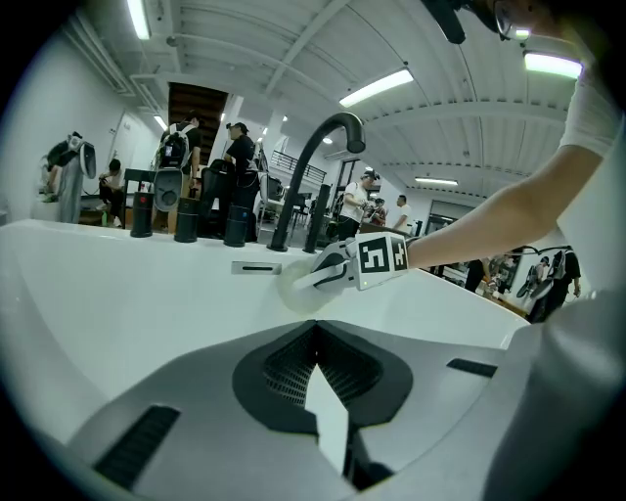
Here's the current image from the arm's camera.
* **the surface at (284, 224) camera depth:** 33.9cm
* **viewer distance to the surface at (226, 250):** 26.6cm
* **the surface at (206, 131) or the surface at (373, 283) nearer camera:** the surface at (373, 283)
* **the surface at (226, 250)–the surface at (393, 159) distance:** 472.8cm
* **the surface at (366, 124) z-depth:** 233.1cm
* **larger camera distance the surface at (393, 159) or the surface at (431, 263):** the surface at (393, 159)
